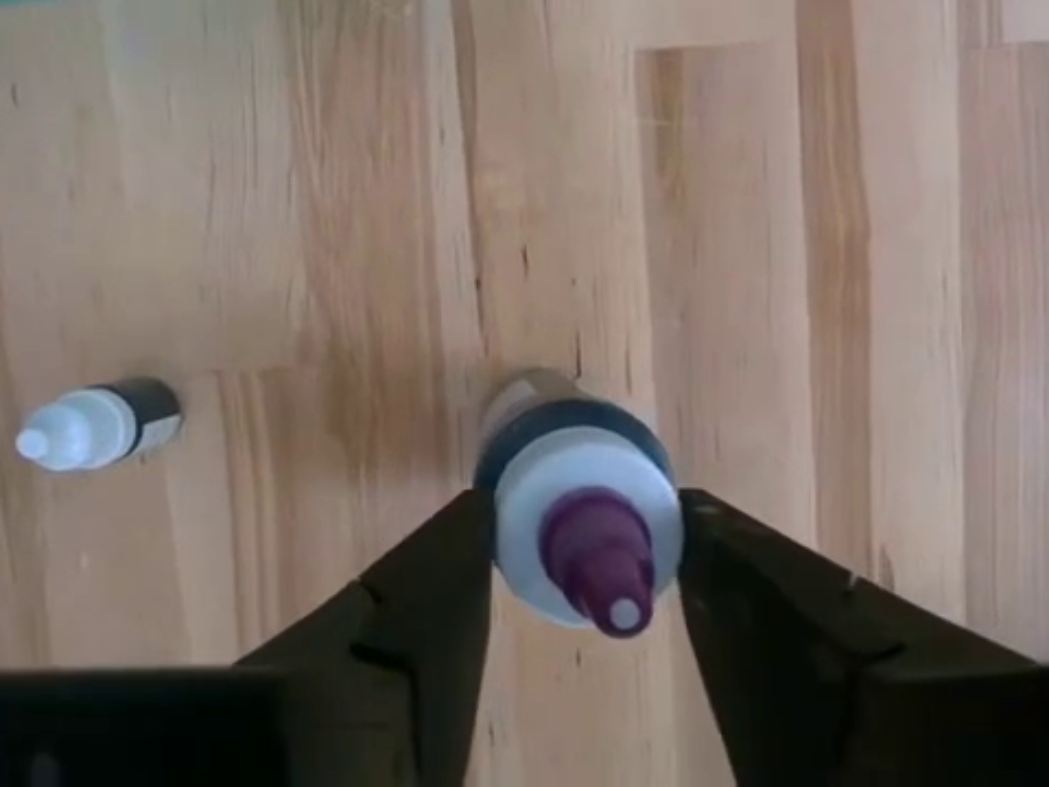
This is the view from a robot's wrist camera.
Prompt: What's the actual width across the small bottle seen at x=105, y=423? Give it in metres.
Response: About 0.018 m.

